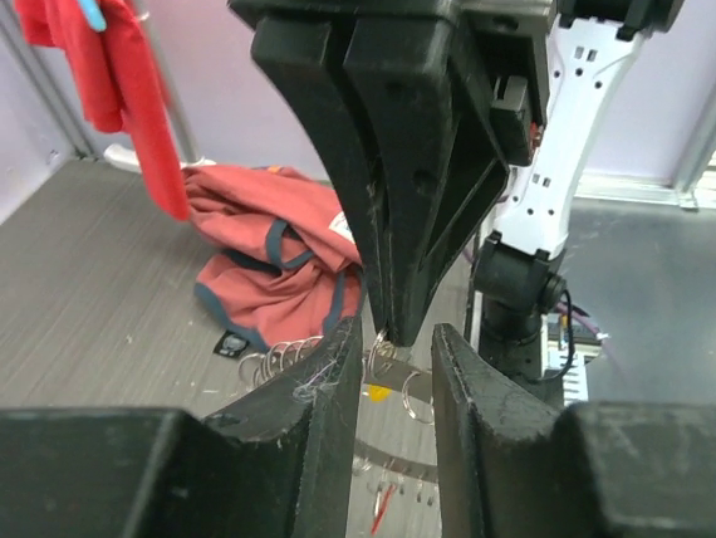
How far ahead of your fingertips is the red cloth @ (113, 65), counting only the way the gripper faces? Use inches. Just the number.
13.1
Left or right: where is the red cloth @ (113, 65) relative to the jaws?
left
